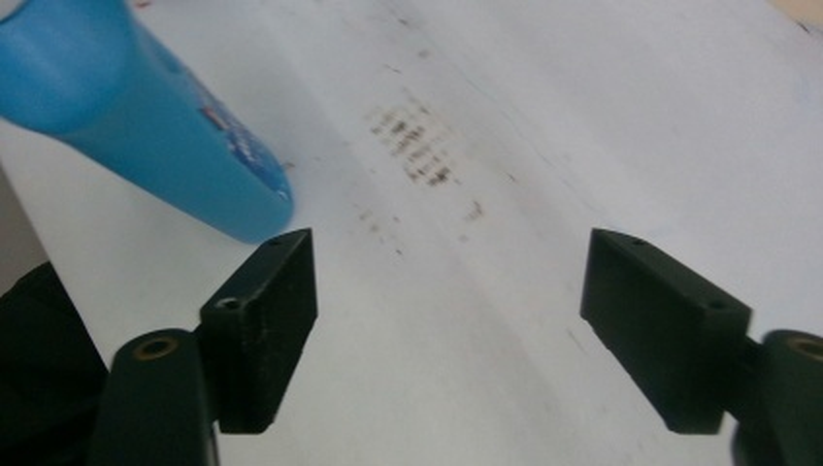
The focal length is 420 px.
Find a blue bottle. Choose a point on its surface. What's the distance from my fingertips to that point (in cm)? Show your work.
Where the fingertips would meet: at (444, 257), depth ~ 11.2 cm
Blue bottle: at (98, 90), depth ~ 12.3 cm
Forward = object depth - fingertip depth = 12.3 - 11.2 = 1.1 cm
Right of the fingertips ~ -10.1 cm
Down from the fingertips ~ -4.8 cm
Total distance = sqrt(forward**2 + right**2 + down**2) = sqrt(1.1**2 + (-10.1)**2 + (-4.8)**2) = 11.2 cm
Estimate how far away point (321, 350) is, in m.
0.252
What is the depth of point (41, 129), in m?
0.125
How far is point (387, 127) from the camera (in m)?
0.287
